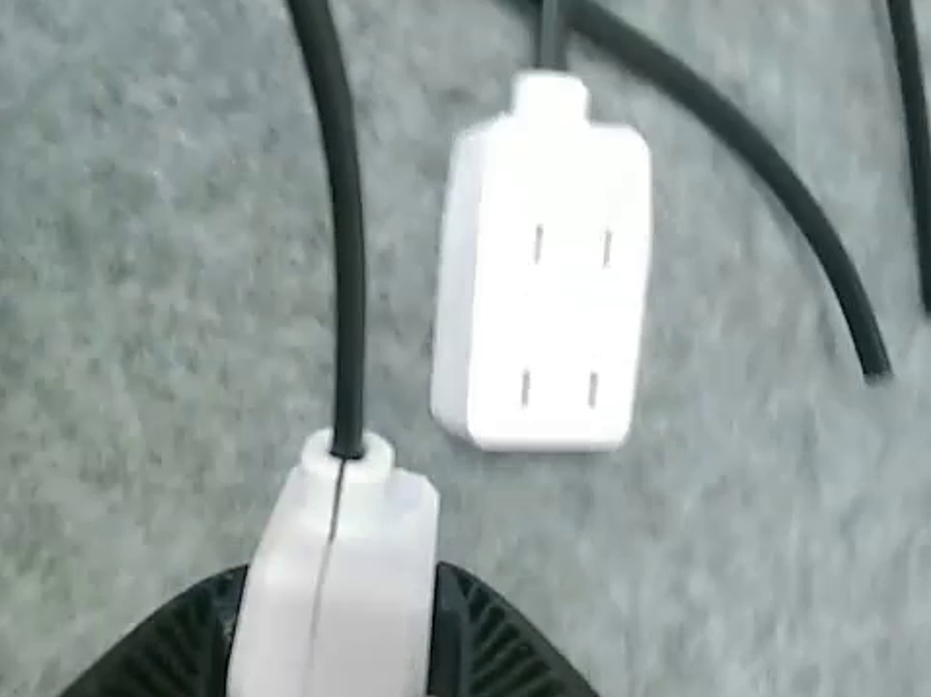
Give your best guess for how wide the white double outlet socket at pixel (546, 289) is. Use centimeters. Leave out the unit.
3.4
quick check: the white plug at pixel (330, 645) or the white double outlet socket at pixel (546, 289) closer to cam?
white plug
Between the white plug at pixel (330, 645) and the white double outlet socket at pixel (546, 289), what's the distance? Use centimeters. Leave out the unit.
6.5
